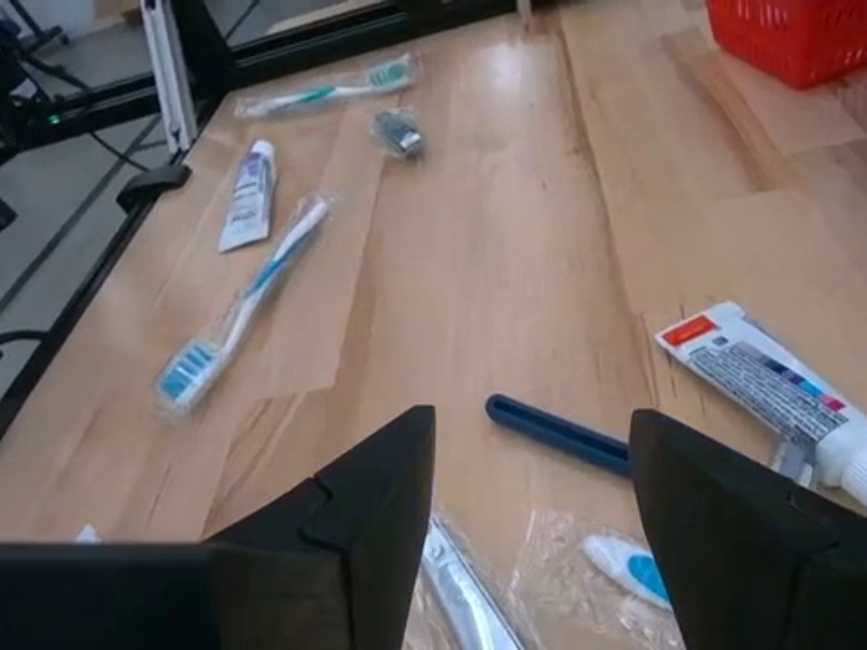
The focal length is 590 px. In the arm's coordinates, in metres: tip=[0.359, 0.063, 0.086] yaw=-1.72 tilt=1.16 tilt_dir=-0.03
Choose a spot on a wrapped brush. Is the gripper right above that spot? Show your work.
Wrapped brush: pixel (627, 569)
Going straight down, the gripper lands at: (609, 614)
Gap right in the image: about 0.008 m
Gap up in the image: about 0.011 m
Image right, in the arm's axes = (cos(yaw), sin(yaw)) = (cos(-1.72), sin(-1.72)) = (-0.149, -0.989)
Image up, in the arm's axes = (-sin(yaw), cos(yaw)) = (0.989, -0.149)
Move = gap right * image right + gap up * image up = 0.008 * (-0.149, -0.989) + 0.011 * (0.989, -0.149) = (0.010, -0.010) m
Target = tip + move = (0.359, 0.063) + (0.010, -0.010) = (0.369, 0.053) m
Distance to move = sqrt(0.010^2 + (-0.010)^2) = 0.014 m
Lined up (within 0.02 m)? 0.014 < 0.02, so yes
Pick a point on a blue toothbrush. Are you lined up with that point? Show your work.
Blue toothbrush: pixel (559, 436)
Going straight down, the gripper lands at: (609, 614)
Gap right in the image: about -0.009 m
Gap up in the image: about 0.061 m
Image right, in the arm's axes = (cos(yaw), sin(yaw)) = (cos(-1.72), sin(-1.72)) = (-0.149, -0.989)
Image up, in the arm's axes = (-sin(yaw), cos(yaw)) = (0.989, -0.149)
Move = gap right * image right + gap up * image up = -0.009 * (-0.149, -0.989) + 0.061 * (0.989, -0.149) = (0.062, 0.000) m
Target = tip + move = (0.359, 0.063) + (0.062, 0.000) = (0.421, 0.063) m
Distance to move = sqrt(0.062^2 + 0.000^2) = 0.062 m
Lined up (within 0.02 m)? 0.062 >= 0.02, so no
